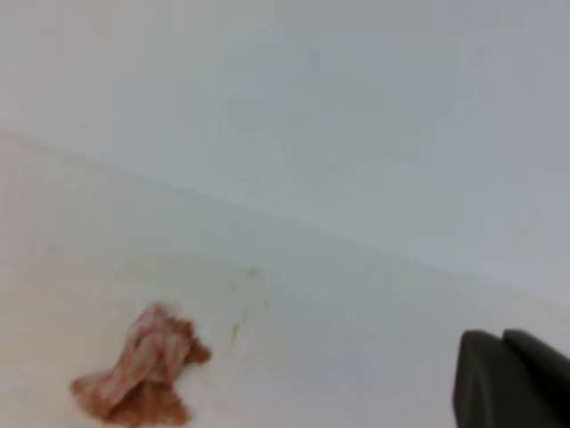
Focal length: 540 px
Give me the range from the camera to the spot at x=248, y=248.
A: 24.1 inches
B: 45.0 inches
A
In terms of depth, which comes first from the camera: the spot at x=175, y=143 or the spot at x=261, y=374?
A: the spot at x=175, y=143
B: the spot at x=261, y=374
B
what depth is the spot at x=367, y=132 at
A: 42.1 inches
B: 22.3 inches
B
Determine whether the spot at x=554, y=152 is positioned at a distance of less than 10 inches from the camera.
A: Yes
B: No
B
